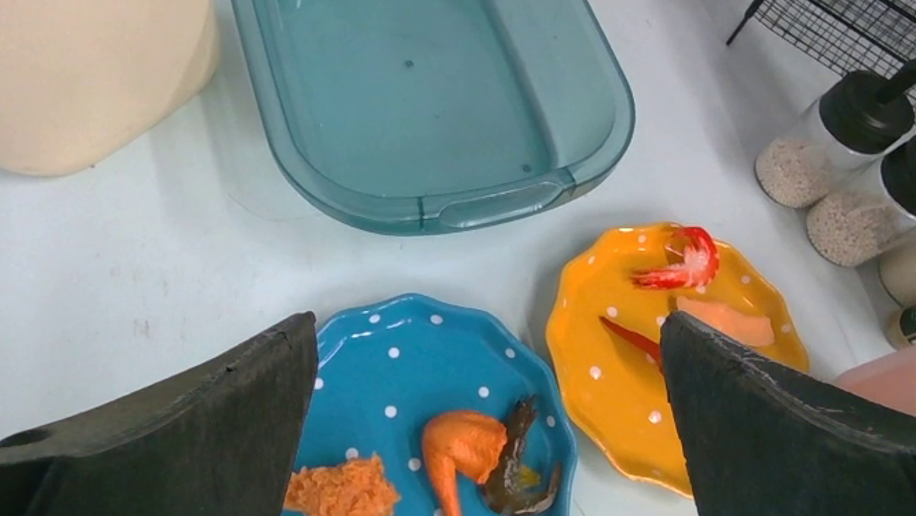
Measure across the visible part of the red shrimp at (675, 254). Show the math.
Actual span ≈ 4.7 cm
Endpoints: (675, 227), (675, 288)
Span in pixels = 288 - 227 = 61 px
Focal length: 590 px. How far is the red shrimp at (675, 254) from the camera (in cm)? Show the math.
Distance = focal length · actual span / span in pixels = 590 · 4.7 / 61 = 45.5 cm
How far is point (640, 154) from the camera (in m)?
0.509
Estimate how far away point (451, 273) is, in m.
0.427
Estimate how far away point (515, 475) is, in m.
0.358
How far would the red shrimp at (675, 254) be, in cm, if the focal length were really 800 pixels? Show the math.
Distance = focal length · actual span / span in pixels = 800 · 4.7 / 61 = 61.6 cm
